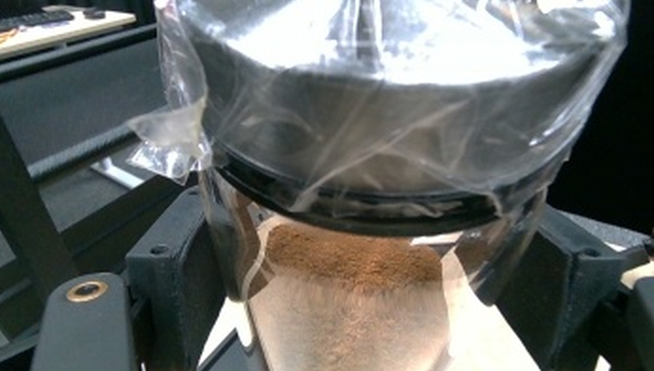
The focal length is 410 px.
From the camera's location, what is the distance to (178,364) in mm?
74

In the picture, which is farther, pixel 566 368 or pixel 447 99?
pixel 566 368

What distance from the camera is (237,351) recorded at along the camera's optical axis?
41.0 centimetres

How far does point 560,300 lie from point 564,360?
0.042ft

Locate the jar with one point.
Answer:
(371, 247)

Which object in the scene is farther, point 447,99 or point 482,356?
point 482,356

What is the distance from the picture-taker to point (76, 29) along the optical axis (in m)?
1.387

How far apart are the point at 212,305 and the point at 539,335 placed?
0.066m

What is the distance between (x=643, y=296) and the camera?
6.5 cm

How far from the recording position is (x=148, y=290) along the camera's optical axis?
7.0 cm

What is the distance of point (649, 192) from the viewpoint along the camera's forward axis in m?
0.596

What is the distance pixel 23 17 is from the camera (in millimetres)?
1501

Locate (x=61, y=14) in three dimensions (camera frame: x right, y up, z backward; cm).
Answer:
(-102.1, 65.7, -154.6)

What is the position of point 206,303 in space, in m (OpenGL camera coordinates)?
(-0.024, -0.024, -0.082)

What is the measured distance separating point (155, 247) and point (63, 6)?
6.776 feet

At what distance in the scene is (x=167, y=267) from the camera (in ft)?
0.225

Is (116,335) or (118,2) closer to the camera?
(116,335)
